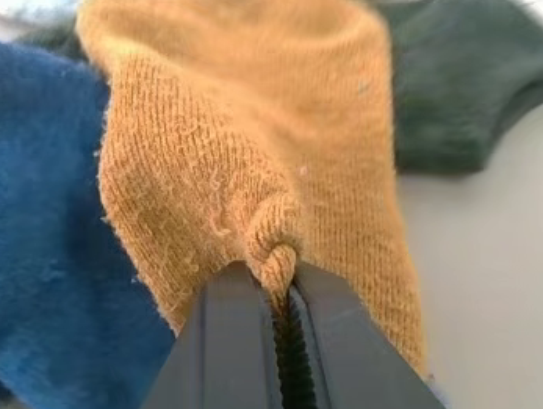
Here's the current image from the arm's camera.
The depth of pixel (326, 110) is 162 millimetres.
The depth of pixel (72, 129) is 128 millimetres.
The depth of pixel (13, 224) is 117 millimetres.
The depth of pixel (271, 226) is 95 millimetres.
